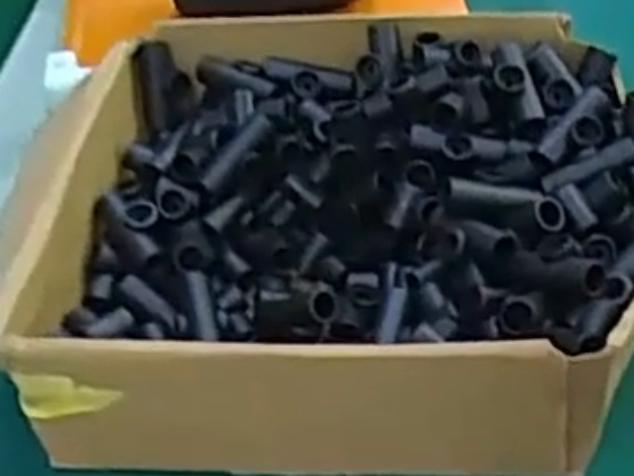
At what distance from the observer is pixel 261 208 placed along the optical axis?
518mm

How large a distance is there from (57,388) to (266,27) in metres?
0.211

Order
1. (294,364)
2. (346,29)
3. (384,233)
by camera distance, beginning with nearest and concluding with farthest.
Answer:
(294,364)
(384,233)
(346,29)

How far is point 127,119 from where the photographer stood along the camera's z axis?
542mm

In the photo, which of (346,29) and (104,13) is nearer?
(346,29)

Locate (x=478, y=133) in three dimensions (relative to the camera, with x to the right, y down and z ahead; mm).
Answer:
(66, -43, 475)

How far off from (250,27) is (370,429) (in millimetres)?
225

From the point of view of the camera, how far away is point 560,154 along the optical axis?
17.89 inches

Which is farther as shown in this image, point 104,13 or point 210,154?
point 104,13

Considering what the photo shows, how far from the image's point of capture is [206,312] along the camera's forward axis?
46.8 cm

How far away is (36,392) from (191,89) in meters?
0.190

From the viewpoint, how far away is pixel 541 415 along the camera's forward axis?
1.236 feet

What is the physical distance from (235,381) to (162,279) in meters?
0.100

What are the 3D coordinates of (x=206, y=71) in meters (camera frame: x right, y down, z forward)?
(-0.050, -0.076, 0.544)

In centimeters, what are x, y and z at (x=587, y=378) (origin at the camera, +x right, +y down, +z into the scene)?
(8.8, 4.6, 36.9)

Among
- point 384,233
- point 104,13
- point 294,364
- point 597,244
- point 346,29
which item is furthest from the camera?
point 104,13

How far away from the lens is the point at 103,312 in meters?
0.474

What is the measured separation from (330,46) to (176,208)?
0.367 ft

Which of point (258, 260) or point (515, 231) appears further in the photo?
point (258, 260)

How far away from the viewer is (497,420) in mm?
383

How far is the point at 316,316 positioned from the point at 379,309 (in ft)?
0.095

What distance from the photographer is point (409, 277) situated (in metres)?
0.450

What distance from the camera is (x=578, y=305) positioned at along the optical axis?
0.403 m
